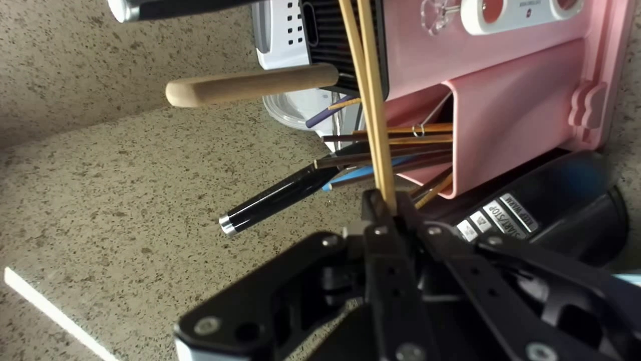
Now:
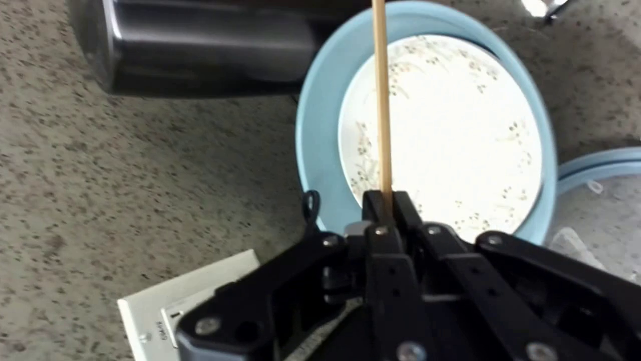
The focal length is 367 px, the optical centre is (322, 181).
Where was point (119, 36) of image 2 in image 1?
hidden
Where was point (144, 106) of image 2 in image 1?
hidden
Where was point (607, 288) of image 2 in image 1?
on the gripper
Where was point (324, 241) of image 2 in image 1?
on the gripper
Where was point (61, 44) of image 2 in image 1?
hidden
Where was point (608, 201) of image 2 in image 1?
out of view
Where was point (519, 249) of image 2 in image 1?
on the gripper
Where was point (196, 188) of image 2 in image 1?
out of view
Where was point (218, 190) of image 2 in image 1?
out of view
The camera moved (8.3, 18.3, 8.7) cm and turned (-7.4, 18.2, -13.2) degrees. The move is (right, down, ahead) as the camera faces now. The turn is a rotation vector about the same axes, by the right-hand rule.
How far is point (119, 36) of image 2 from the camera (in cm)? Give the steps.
Same point in image 1: hidden, so can't triangulate
Depth ≈ 24.1 cm
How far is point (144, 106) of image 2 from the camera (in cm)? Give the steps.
Same point in image 1: hidden, so can't triangulate
Depth ≈ 35.3 cm
